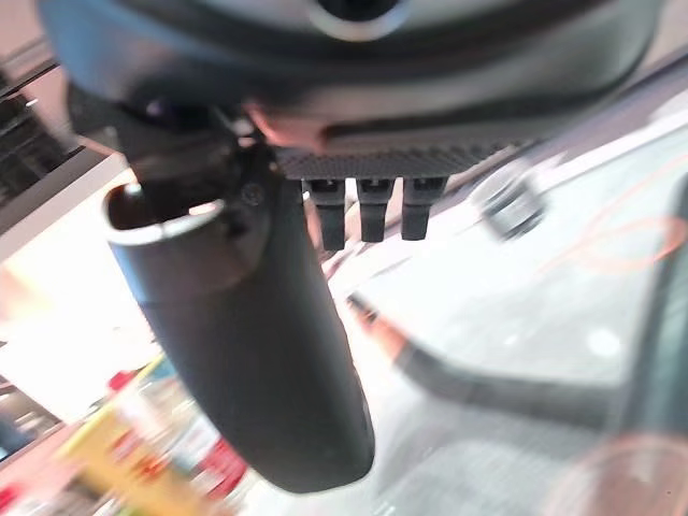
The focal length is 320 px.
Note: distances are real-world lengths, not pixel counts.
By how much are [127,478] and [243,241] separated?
1.285ft

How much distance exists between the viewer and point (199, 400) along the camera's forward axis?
10.5 centimetres

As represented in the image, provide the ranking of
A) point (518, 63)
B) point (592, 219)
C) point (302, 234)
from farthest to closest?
point (592, 219)
point (302, 234)
point (518, 63)

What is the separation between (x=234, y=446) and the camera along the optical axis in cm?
12.0

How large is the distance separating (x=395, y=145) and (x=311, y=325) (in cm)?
5.5

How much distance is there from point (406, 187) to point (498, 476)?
0.608 ft

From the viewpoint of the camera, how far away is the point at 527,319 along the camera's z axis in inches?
10.49

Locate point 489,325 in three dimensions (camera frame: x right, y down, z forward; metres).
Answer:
(0.131, 0.051, 0.291)

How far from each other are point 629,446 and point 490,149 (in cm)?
20.6

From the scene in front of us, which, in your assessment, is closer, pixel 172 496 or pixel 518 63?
pixel 518 63

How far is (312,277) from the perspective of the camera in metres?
0.091

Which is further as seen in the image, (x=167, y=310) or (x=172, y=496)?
(x=172, y=496)

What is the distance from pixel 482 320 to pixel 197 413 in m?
0.323

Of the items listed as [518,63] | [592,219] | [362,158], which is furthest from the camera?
[592,219]

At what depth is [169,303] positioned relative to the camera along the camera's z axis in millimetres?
83

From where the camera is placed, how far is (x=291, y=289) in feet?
0.278

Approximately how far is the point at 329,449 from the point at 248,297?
79mm

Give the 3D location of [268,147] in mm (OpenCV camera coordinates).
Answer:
(-15, -24, 66)

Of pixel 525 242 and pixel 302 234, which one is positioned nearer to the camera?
pixel 302 234

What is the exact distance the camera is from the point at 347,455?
13.3 cm

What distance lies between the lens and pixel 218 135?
0.061 metres

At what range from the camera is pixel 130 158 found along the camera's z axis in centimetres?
6.5

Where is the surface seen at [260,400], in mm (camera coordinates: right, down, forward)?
(-27, 43, 105)
